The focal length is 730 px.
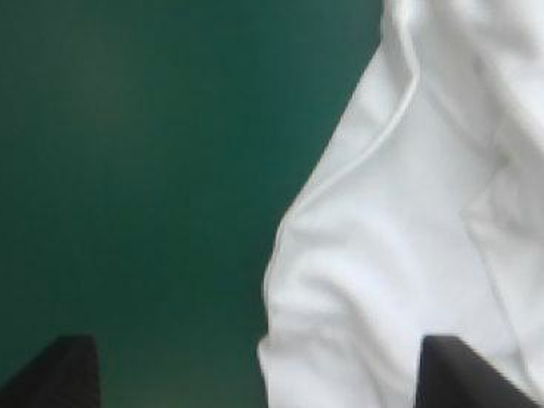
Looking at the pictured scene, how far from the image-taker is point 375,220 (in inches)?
13.54

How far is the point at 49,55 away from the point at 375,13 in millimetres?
181

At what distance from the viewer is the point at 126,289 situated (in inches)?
14.50

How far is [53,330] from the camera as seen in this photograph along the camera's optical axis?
1.222 feet

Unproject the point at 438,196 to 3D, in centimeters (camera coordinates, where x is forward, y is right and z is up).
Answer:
(34.0, 7.7, 0.3)

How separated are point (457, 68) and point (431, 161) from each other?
46 mm

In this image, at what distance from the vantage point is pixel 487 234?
330 millimetres

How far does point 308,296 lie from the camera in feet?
1.125

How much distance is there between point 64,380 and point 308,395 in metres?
0.249

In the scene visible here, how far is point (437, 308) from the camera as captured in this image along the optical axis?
0.325 m

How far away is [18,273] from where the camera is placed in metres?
0.383

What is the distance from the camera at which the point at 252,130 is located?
37.0 centimetres

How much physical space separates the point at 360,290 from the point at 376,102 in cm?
9.3

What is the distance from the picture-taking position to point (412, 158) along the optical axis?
0.347 metres

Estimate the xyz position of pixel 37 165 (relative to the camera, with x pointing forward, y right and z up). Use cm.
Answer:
(39.3, -12.7, 2.1)

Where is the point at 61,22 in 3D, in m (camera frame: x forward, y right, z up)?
(0.408, -0.119, 0.102)

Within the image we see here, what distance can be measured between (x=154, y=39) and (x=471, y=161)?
17.9 cm

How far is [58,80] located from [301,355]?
7.94 inches
